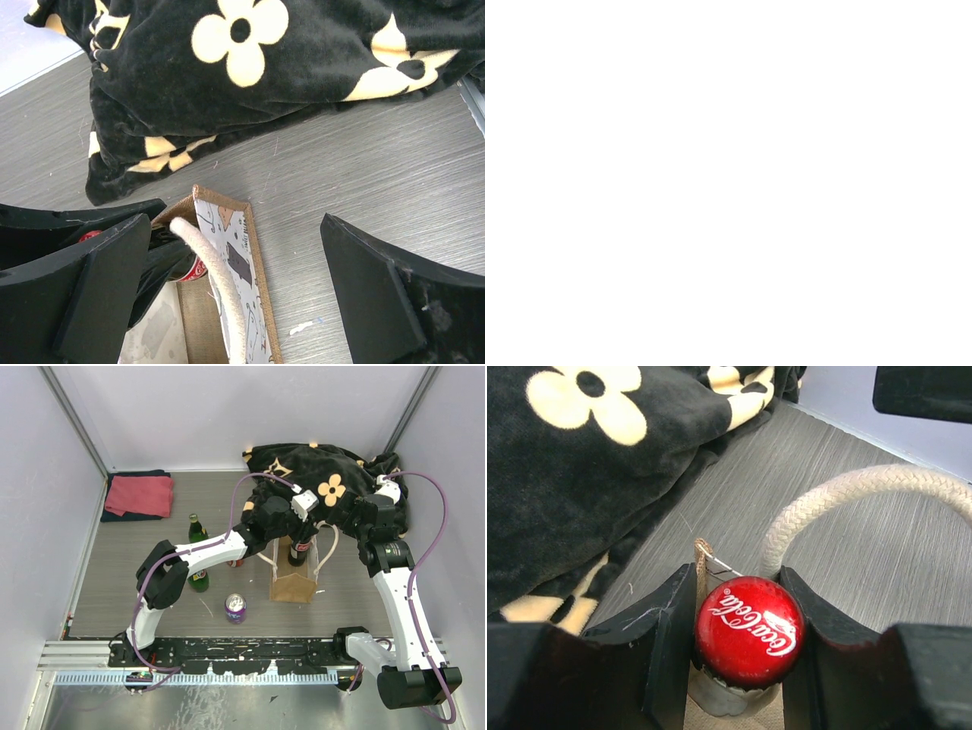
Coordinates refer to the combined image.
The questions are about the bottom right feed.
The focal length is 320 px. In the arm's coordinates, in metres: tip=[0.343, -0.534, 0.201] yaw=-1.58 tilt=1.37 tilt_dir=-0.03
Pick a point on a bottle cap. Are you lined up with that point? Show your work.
Bottle cap: pixel (749, 630)
Where the gripper would land, going straight down: (720, 641)
Error right in the image ≈ 0.000 m
Error up in the image ≈ -0.036 m, after correcting for the viewing angle (in raw pixels, the point is above the landing spot)
Image right, in the arm's axes = (cos(yaw), sin(yaw)) = (cos(-1.58), sin(-1.58)) = (-0.009, -1.000)
Image up, in the arm's axes = (-sin(yaw), cos(yaw)) = (1.000, -0.009)
Move = error right * image right + error up * image up = 0.000 * (-0.009, -1.000) + (-0.036) * (1.000, -0.009) = (-0.036, 0.000) m
Goal = tip + move = (0.343, -0.534) + (-0.036, 0.000) = (0.307, -0.534) m
Distance to move = sqrt((-0.036)^2 + 0.000^2) = 0.036 m
Lined up (within 0.02 m)? 0.036 >= 0.02, so no
